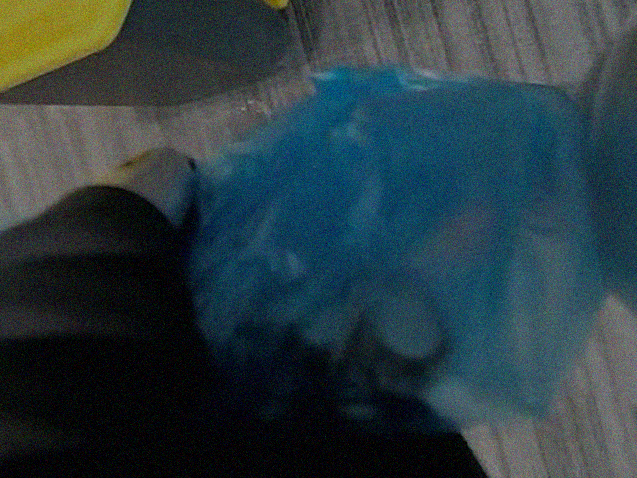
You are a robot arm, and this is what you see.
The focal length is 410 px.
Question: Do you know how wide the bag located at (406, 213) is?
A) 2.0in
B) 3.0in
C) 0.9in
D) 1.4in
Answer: B) 3.0in

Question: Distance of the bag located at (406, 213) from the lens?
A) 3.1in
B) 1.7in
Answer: A) 3.1in

